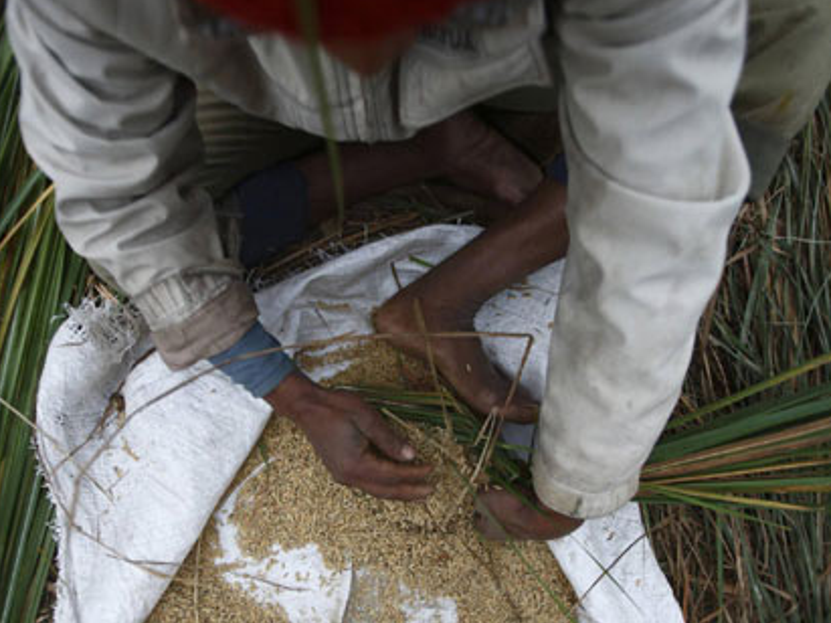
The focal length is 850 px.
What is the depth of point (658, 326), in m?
0.813
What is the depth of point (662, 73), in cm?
70.4
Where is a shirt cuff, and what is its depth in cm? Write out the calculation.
Position in the image: (579, 496)
Edge pixels: (532, 484), (631, 498)
Size in the image = √((631 - 532)² + (498 - 484)²) = 100 px
Physical size ≈ 11.5 cm
Depth = focal length · physical size / size in the image = 850 · 11.5 / 100 = 97.8 cm
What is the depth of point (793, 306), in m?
1.293
